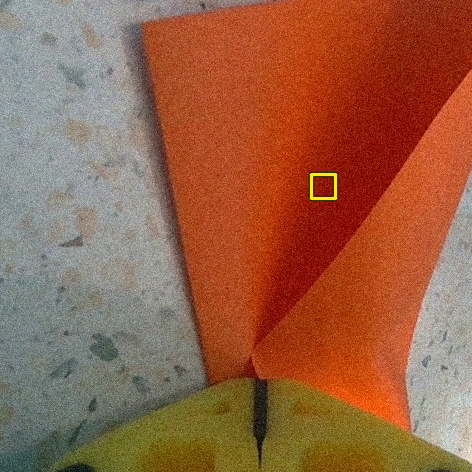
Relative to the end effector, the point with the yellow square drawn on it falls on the right.
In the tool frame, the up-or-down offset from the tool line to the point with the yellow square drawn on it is 0.035 m up.
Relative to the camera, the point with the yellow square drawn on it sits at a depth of 0.092 m.
